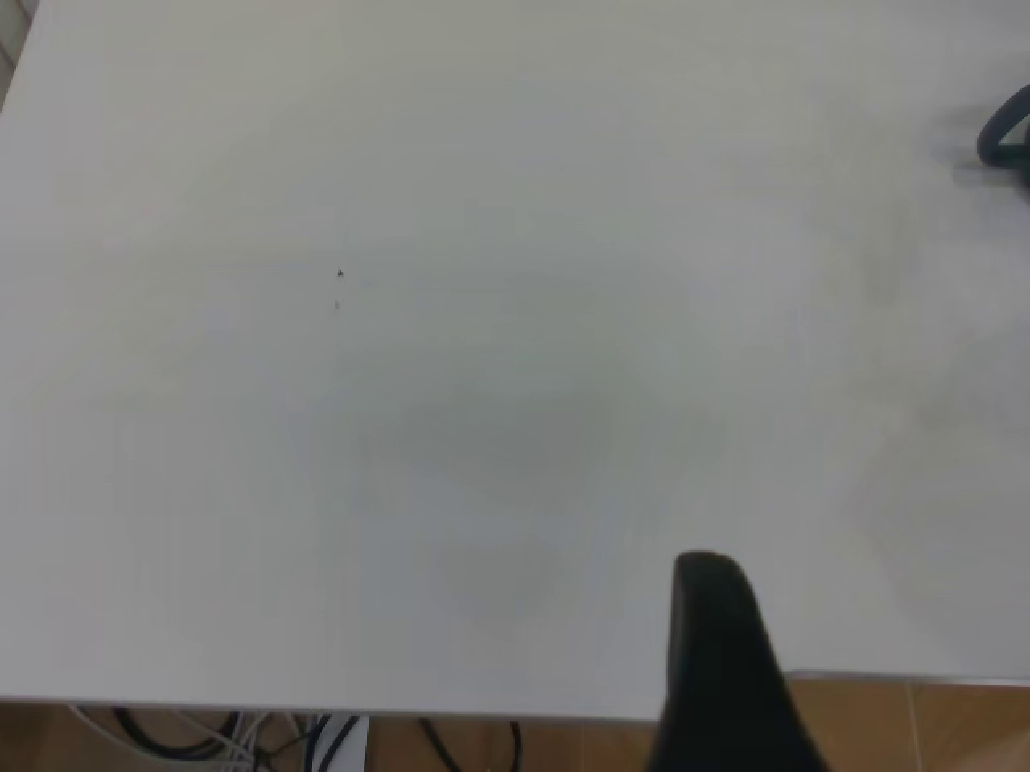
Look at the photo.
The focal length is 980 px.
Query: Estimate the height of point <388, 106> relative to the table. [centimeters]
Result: about 0.0 centimeters
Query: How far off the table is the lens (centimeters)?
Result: about 47.1 centimeters
